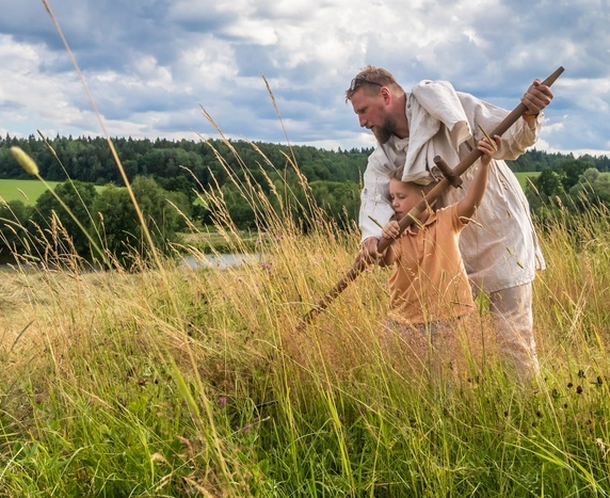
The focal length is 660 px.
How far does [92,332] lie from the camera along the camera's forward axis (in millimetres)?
3724

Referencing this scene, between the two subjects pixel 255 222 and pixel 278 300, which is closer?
pixel 278 300

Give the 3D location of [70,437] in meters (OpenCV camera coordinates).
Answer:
(-0.90, 0.73, 2.56)

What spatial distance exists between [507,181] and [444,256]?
0.85m

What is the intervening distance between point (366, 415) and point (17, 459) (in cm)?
133

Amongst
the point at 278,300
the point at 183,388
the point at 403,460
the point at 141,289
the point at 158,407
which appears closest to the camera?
the point at 183,388

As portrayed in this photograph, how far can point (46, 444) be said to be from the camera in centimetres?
262

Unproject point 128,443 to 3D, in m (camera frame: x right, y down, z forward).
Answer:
(-0.63, 0.70, 2.38)

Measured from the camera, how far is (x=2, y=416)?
303 cm

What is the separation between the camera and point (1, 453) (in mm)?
2543

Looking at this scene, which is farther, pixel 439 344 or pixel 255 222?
pixel 255 222

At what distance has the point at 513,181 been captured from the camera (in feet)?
12.1

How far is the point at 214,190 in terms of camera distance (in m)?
4.63

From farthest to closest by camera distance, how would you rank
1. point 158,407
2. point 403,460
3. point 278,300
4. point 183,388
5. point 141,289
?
point 141,289, point 278,300, point 158,407, point 403,460, point 183,388

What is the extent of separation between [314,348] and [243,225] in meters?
2.07

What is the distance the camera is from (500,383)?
8.35 feet

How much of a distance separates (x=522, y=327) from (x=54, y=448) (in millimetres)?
2047

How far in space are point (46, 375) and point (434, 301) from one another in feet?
6.34

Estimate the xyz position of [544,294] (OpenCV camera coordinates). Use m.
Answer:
(2.02, 0.39, 5.54)

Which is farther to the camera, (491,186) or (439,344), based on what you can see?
(491,186)

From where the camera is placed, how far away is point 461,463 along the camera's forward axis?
2.25 meters

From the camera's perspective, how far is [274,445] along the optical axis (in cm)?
263

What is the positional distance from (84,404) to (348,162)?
5.65m
